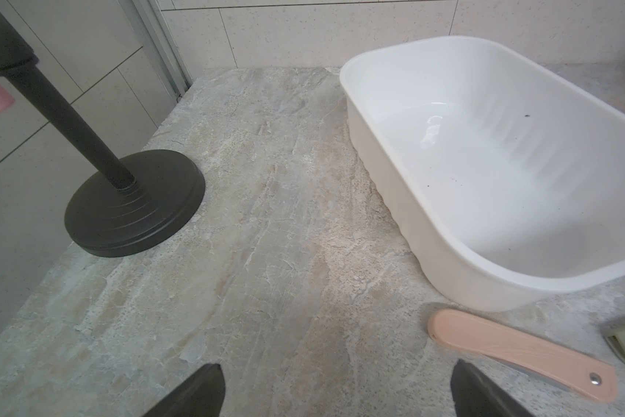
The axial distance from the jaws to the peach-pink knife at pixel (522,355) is 0.032m.
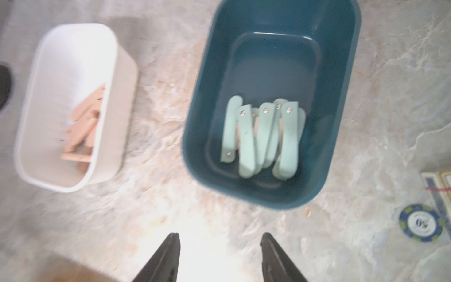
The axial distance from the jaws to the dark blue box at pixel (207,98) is 0.181m.
